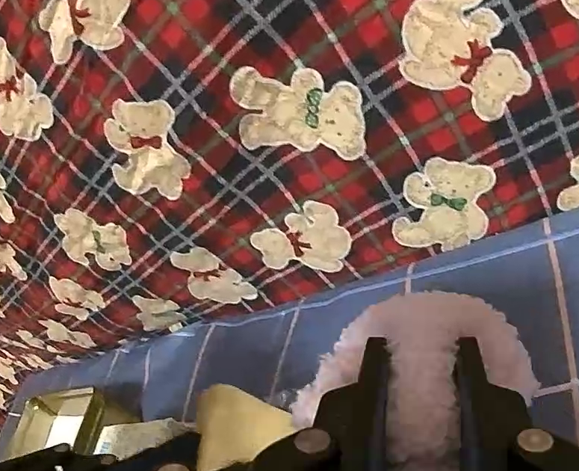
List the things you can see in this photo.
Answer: Teddy bear patterned plaid fabric with a blue border, a fluffy pale pink object, dark gripper fingers and some tan or yellowish objects at the lower left.
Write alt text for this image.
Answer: Black gripper fingers at a fuzzy pale pink item on teddy bear plaid fabric.
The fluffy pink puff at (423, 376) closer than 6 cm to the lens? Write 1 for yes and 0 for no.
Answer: 0
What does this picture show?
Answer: A dark two-fingered gripper is over a fluffy pale pink object lying on fabric with a blue border and a red plaid teddy bear pattern.
